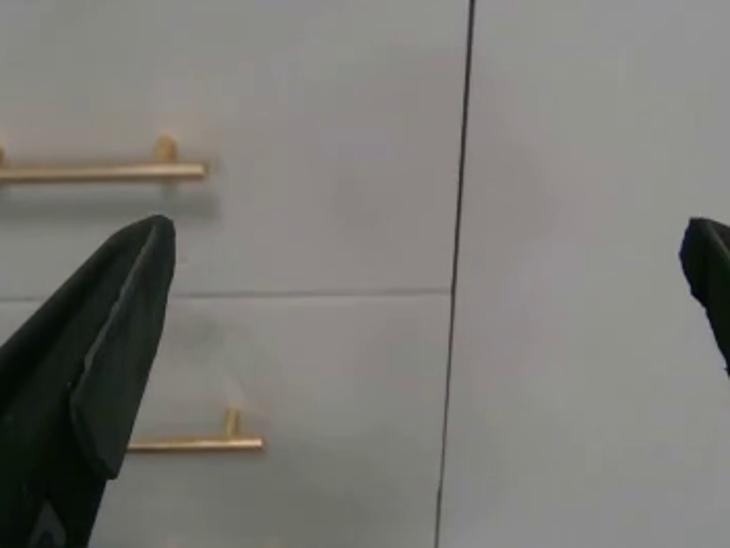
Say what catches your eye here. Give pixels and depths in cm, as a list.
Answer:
- drawer fronts [98,108]: 30.6 cm

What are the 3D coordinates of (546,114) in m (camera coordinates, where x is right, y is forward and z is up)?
(0.085, 0.310, 0.075)

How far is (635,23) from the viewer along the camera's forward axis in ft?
0.903

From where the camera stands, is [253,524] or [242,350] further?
[253,524]

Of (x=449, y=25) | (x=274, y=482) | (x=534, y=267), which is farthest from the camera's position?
(x=274, y=482)

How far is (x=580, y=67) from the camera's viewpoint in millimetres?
291

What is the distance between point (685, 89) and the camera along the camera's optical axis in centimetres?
29.8

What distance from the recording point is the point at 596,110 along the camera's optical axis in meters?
0.308

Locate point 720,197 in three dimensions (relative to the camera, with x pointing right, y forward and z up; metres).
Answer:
(0.188, 0.347, 0.040)

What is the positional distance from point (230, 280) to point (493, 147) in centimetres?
16.7

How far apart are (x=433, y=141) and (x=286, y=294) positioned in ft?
0.441

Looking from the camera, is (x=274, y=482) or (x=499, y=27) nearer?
(x=499, y=27)

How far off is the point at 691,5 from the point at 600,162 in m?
0.085

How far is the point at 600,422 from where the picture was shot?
0.502 meters

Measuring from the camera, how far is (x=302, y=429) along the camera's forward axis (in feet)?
1.634

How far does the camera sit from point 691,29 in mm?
276

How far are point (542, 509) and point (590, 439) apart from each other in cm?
11.6

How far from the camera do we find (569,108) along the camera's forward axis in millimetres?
307
